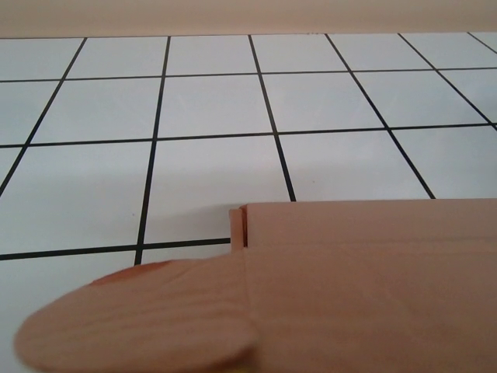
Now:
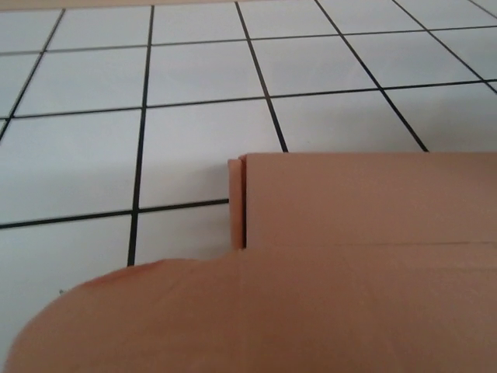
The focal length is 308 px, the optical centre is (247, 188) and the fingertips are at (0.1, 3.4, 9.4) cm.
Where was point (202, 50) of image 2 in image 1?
[214, 82]
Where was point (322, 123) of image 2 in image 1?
[328, 161]
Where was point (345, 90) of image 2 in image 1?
[351, 129]
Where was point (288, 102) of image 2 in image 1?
[295, 139]
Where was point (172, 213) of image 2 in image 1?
[176, 250]
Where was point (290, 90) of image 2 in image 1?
[298, 127]
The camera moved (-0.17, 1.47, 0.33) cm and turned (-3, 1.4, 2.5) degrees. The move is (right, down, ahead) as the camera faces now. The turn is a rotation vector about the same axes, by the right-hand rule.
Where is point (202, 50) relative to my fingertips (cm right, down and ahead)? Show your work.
In image 1: (214, 82)
Lens distortion: small, but the shift is too small to rely on once the turn is undone
Depth ≈ 29.9 cm
Right of the camera = (x - centre x) * depth / focal length = (202 - 247) * 29.9 / 308 = -4.4 cm
Down from the camera = (y - centre y) * depth / focal length = (50 - 188) * 29.9 / 308 = -13.4 cm
Offset = (right, down, depth) - fingertips = (-4.4, -13.4, 29.9) - (0.1, 3.4, 9.4) = (-4.5, -16.8, 20.5) cm
Between the fingers? no
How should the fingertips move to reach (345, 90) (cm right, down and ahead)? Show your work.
In image 1: (351, 129)
Lens distortion: small
Without the rotation = (351, 129) rotated by (3, -1.4, -2.5) degrees = (341, 108)
Parallax in y = 108 - 90 = 18 px
Pixels from centre = 108 - 188 = -80 px
Depth = (focal length * move down - pixels from centre * move ahead) / parallax = (308 * 1.47 - (-80) * 0.33) / 18 = (452.76 - (-26.4)) / 18 = 479.16 / 18 = 26.6 cm
Right of the camera = (x - centre x) * depth / focal length = (345 - 247) * 26.6 / 308 = 8.5 cm
Down from the camera = (y - centre y) * depth / focal length = (90 - 188) * 26.6 / 308 = -8.5 cm
Offset = (right, down, depth) - fingertips = (8.5, -8.5, 26.6) - (0.1, 3.4, 9.4) = (8.4, -11.9, 17.2) cm
Between the fingers? no
